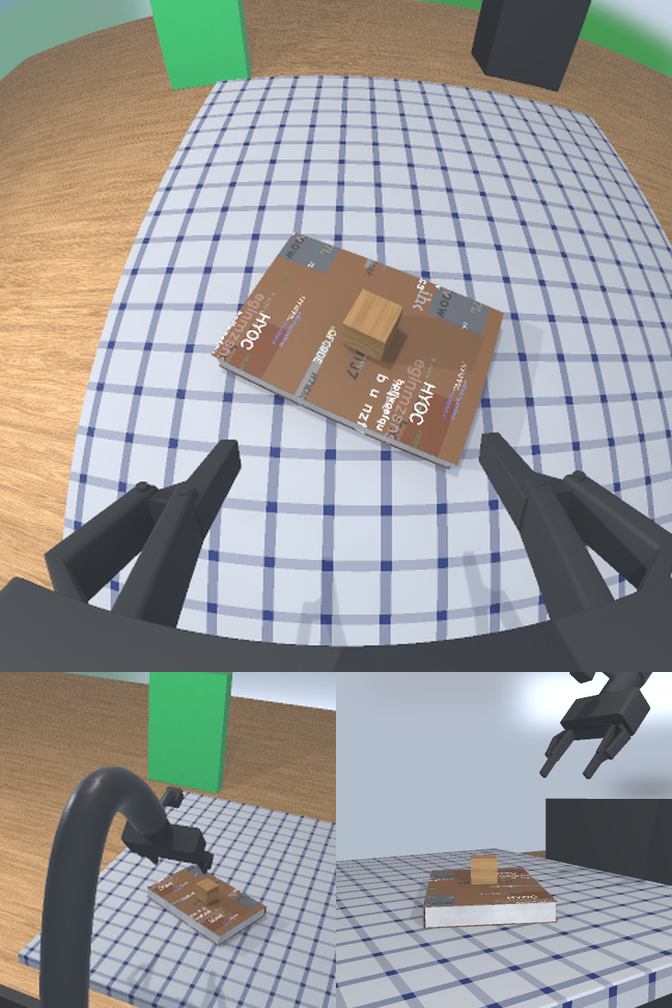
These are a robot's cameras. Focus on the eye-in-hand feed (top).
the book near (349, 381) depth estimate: 32 centimetres
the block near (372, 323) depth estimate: 31 centimetres
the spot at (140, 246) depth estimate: 43 centimetres
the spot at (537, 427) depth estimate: 33 centimetres
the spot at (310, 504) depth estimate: 30 centimetres
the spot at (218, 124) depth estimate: 55 centimetres
